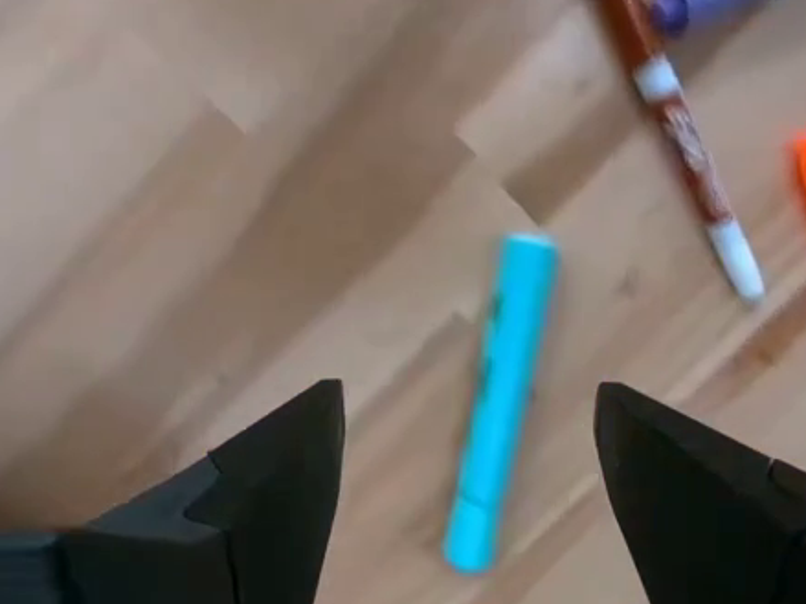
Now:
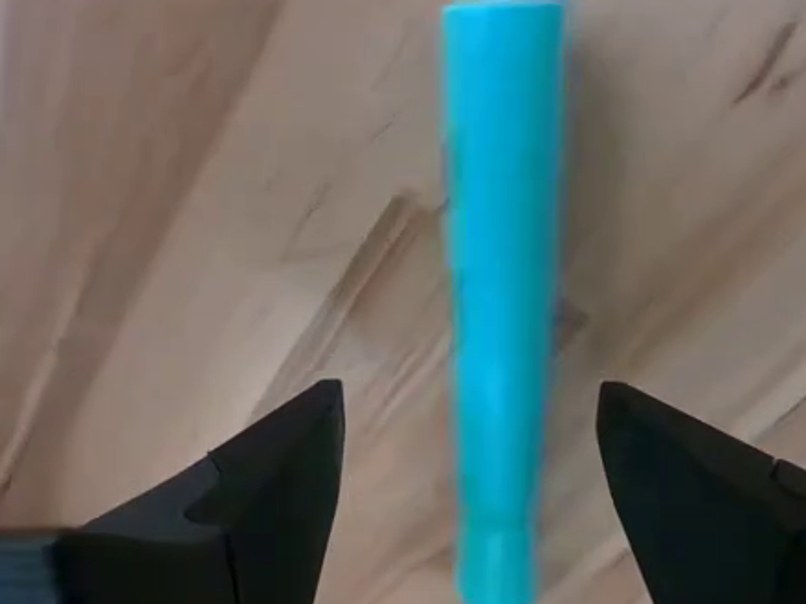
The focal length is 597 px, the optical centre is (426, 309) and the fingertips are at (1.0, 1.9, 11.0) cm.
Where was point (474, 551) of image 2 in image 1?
[461, 524]
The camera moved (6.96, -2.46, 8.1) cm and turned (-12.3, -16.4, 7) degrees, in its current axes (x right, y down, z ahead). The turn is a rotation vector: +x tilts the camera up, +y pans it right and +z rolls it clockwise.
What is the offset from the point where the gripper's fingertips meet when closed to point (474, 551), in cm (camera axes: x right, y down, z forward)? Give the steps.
Same point in image 1: (461, 524)
Lens distortion: small
Without the rotation = (461, 524) rotated by (12.3, 16.4, -7) degrees = (653, 380)
Shift in x = 653 − 474 = 179 px
Pixels from centre = 653 − 426 = 227 px
Depth = (focal length × move right − pixels from centre × move ahead) / shift = (597 × 6.96 − 227 × 8.1) / 179 = (4155.12 − 1838.7) / 179 = 2316.42 / 179 = 12.9 cm
Right of the camera = (x − centre x) × depth / focal length = (474 − 426) × 12.9 / 597 = 1.0 cm
Down from the camera = (y − centre y) × depth / focal length = (551 − 309) × 12.9 / 597 = 5.2 cm
Offset = (right, down, depth) − fingertips = (1.0, 5.2, 12.9) − (1.0, 1.9, 11.0) = (0.0, 3.3, 1.9) cm
Between the fingers? no
